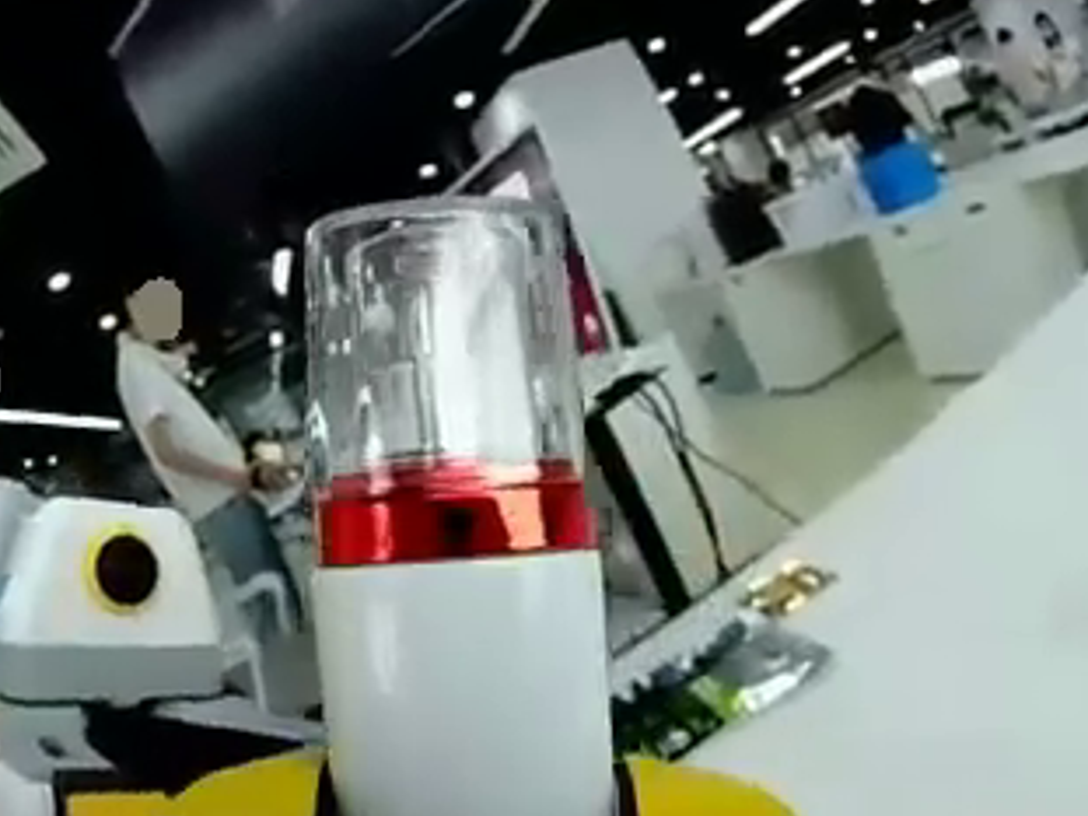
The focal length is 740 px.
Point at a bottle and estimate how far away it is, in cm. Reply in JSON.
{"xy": [453, 632], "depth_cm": 8.6}
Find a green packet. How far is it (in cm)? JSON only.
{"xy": [736, 670], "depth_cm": 44.6}
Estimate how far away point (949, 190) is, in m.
2.535
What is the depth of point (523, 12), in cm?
404.4
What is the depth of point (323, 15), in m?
0.649
